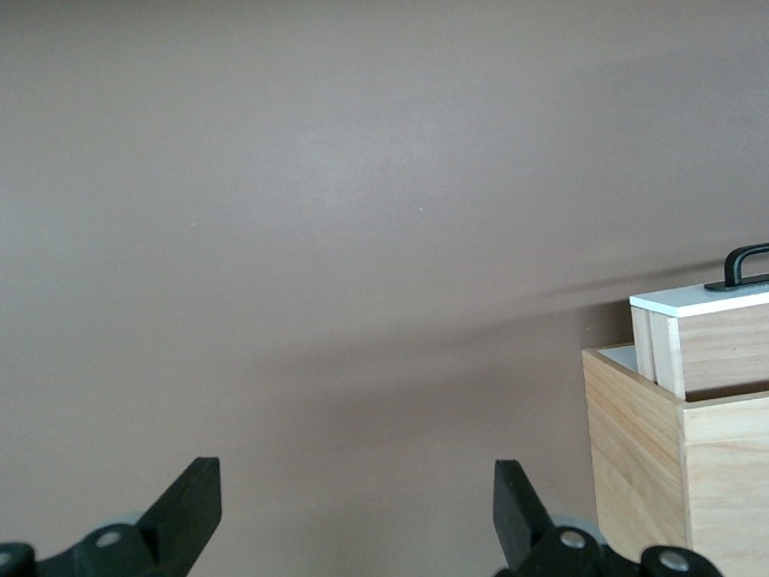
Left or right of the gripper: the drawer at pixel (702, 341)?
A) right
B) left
A
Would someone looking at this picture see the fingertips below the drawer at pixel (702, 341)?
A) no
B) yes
B
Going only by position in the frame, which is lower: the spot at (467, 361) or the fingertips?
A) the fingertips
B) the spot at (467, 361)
A
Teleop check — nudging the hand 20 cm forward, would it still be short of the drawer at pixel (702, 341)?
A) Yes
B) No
A
